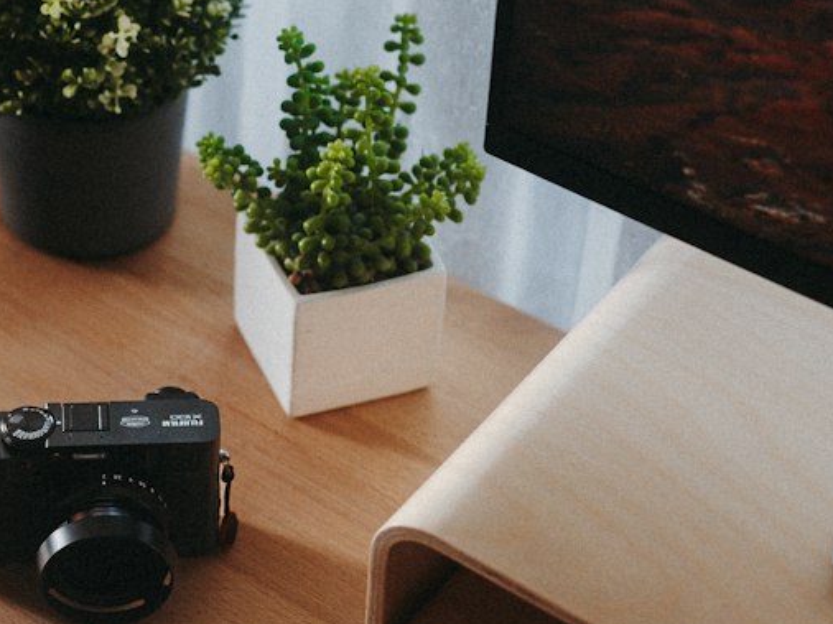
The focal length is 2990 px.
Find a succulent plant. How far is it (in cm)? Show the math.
Pixel: (346, 170)
Opposite edges: (295, 285), (415, 18)
Size in the image = √((415 − 295)² + (285 − 18)²) = 293 px
Real size ≈ 13.2 cm
Depth = focal length × real size ÷ size in the image = 2990 × 13.2 ÷ 293 = 134.7 cm
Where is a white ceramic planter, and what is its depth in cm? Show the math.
Pixel: (336, 333)
Opposite edges: (236, 318), (438, 348)
Size in the image = √((438 − 236)² + (348 − 318)²) = 204 px
Real size ≈ 9.4 cm
Depth = focal length × real size ÷ size in the image = 2990 × 9.4 ÷ 204 = 137.8 cm
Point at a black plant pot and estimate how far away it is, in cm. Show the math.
Pixel: (88, 180)
Opposite edges: (2, 186), (176, 170)
Size in the image = √((176 − 2)² + (186 − 170)²) = 175 px
Real size ≈ 8.6 cm
Depth = focal length × real size ÷ size in the image = 2990 × 8.6 ÷ 175 = 146.9 cm
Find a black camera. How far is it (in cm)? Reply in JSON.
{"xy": [83, 496], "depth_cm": 129.2}
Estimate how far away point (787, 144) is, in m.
1.175
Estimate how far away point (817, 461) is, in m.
1.248
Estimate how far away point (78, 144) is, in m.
1.433
